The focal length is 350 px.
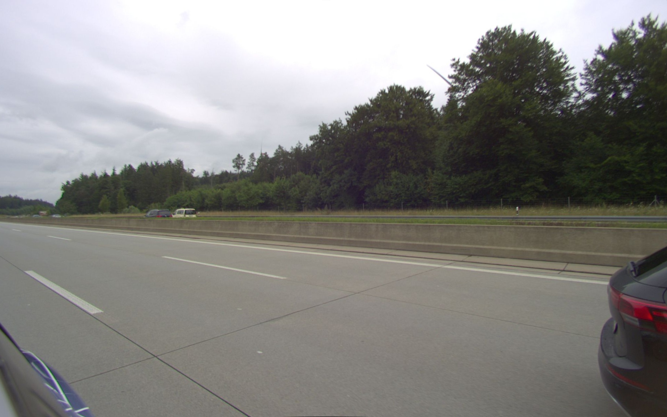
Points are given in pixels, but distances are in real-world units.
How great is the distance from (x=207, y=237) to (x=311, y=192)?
188 feet

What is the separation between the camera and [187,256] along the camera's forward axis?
38.9ft

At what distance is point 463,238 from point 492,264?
1.78 meters

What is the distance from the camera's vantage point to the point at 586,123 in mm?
41153

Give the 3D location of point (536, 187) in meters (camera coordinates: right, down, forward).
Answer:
(26.09, -2.40, 43.54)

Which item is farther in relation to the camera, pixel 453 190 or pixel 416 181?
pixel 416 181

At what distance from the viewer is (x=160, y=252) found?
13.5 m

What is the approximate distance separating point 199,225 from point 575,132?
142ft

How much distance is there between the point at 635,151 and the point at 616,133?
4.99 m

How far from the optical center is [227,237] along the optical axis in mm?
19338

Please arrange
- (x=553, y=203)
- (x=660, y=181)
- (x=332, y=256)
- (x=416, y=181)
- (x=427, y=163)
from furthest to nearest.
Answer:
(x=427, y=163) → (x=416, y=181) → (x=553, y=203) → (x=660, y=181) → (x=332, y=256)

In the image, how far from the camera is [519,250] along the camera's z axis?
9685mm

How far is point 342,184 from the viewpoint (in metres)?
58.0

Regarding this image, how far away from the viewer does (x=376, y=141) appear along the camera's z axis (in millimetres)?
56977

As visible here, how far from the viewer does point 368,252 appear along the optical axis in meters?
12.4

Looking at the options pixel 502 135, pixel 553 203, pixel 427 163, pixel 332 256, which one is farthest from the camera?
pixel 427 163

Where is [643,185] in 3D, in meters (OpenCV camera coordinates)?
(30.43, -2.09, 33.49)

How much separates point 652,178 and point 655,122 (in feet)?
17.4

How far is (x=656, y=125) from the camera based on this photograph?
110 feet

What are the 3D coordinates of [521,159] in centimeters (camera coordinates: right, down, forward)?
(2250, -541, 4038)

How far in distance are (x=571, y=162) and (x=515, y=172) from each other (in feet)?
19.9

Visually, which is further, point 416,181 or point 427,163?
point 427,163

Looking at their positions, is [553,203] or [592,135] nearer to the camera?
[592,135]
